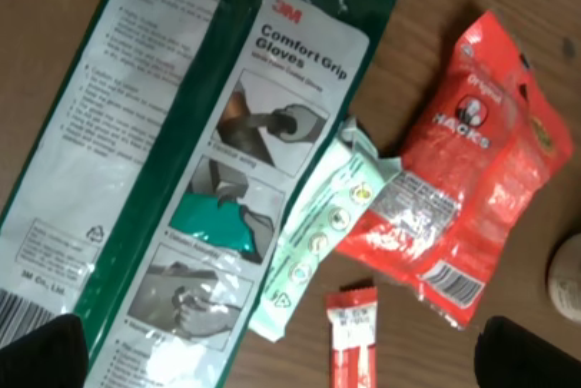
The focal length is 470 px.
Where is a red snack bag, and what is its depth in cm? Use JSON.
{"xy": [490, 146], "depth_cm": 26.2}
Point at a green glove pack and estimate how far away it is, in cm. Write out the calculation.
Pixel: (225, 55)
Edges: (45, 124), (276, 235)
Span in the image = sqrt((276 - 45)^2 + (235 - 124)^2) = 256 px
True span ≈ 12.6 cm
Depth = focal length * true span / span in the image = 470 * 12.6 / 256 = 23.1 cm
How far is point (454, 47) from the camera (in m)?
0.272
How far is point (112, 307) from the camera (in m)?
0.226
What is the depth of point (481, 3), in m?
0.301
